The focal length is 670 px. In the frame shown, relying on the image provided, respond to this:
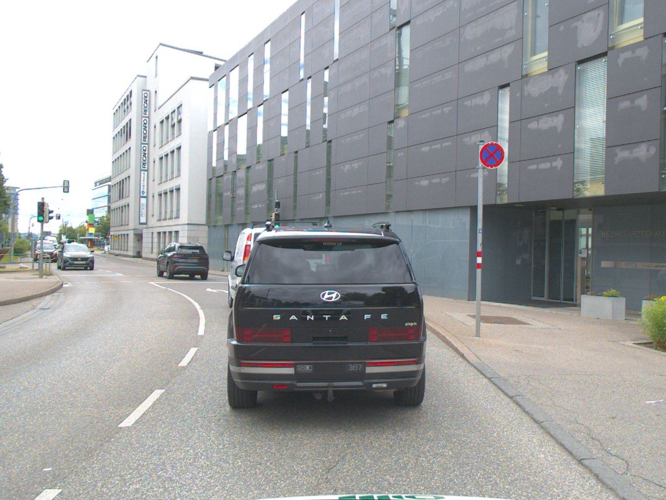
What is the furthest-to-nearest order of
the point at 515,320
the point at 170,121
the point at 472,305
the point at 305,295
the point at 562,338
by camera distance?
1. the point at 170,121
2. the point at 472,305
3. the point at 515,320
4. the point at 562,338
5. the point at 305,295

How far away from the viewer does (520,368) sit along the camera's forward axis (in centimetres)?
839

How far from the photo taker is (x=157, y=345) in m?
10.7

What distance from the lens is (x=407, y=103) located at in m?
24.0

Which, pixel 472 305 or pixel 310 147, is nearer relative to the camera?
pixel 472 305

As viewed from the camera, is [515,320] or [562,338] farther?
[515,320]

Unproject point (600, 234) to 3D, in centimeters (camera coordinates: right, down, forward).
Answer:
(779, -42, 1930)

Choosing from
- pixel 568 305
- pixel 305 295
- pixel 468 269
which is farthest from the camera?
pixel 468 269

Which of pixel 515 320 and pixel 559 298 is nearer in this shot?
pixel 515 320

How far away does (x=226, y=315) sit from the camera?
50.2 feet

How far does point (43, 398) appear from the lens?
23.3 ft

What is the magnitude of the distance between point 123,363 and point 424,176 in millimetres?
15058

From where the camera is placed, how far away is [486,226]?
2071 cm

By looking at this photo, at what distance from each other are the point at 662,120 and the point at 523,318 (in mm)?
5005

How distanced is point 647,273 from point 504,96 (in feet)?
20.1

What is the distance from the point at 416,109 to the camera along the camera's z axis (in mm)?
23223

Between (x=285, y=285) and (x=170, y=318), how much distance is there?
987 centimetres

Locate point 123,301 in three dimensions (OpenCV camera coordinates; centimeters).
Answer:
(-601, 140, 1954)

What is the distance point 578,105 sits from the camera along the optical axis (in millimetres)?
16346

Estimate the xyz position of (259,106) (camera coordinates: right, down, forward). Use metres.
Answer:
(-4.27, -7.95, 39.11)

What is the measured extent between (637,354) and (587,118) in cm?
810

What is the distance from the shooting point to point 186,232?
2187 inches

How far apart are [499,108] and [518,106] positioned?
0.96 meters
